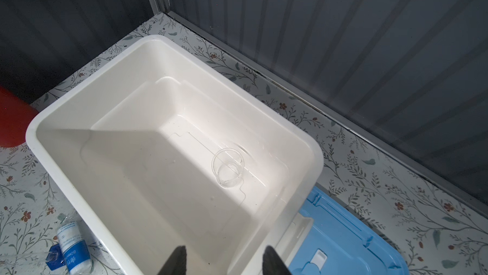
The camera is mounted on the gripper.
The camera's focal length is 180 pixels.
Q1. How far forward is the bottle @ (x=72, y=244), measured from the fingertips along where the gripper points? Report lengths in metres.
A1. 0.156

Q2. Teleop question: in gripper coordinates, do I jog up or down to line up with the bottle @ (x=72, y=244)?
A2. down

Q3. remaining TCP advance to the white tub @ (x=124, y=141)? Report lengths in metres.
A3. 0.275

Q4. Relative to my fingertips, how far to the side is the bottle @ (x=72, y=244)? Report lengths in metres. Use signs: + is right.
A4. -0.262

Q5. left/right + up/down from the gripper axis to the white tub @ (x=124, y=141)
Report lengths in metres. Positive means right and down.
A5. [-0.196, 0.060]

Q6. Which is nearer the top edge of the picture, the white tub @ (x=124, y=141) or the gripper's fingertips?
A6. the white tub @ (x=124, y=141)

